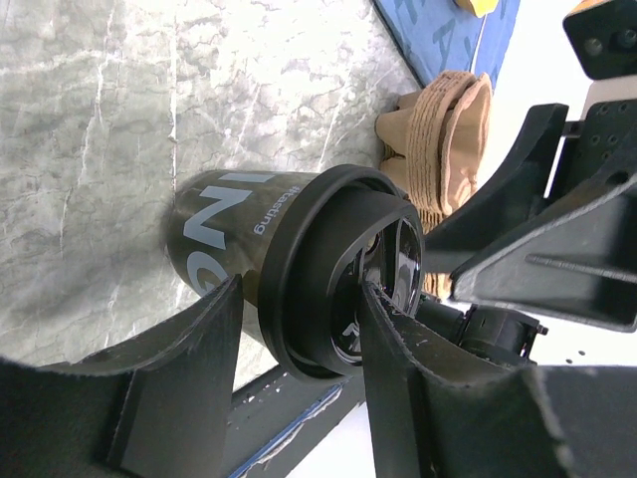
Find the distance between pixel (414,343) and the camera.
86mm.
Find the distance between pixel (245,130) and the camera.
218mm.
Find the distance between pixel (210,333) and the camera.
99mm.
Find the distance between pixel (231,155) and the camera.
214mm.
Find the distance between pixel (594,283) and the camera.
174mm.
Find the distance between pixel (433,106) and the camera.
286mm.
